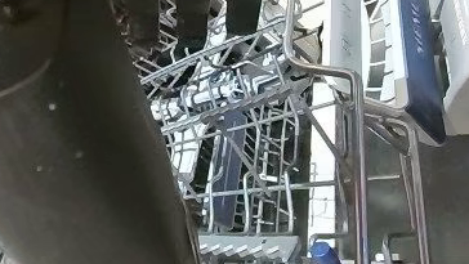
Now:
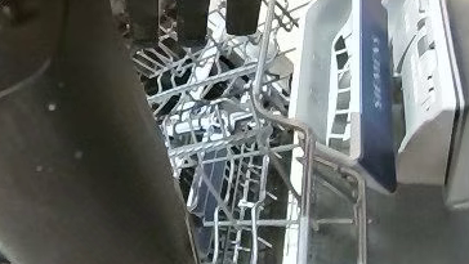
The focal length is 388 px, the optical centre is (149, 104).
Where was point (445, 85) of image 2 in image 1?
out of view
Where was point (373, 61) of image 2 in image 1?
[410, 5]
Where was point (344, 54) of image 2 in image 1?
[375, 4]
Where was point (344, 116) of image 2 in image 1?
[381, 67]
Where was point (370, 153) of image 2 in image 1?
[417, 101]
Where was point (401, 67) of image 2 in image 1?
[440, 11]
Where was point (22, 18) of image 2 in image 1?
on the gripper
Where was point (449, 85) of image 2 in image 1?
out of view
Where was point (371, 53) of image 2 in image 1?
out of view
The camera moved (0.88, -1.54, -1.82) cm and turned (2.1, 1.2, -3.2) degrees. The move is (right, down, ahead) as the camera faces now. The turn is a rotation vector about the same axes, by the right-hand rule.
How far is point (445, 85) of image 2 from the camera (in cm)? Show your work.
Same point in image 1: out of view, so can't triangulate
Depth by eye ≈ 21.9 cm
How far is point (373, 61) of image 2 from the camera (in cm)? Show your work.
Same point in image 1: (410, 5)
Lens distortion: small
With the camera's turn undone = (410, 5) rotated by (-2.1, -1.2, 3.2) degrees = (401, 35)
Shift in x = 401 - 373 = 28 px
Pixels from centre = 401 - 149 = 252 px
Depth = (focal length × move right - pixels from centre × move ahead) / shift = (388 × 0.88 - 252 × (-1.82)) / 28 = (341.44 - (-458.64)) / 28 = 800.08 / 28 = 28.6 cm
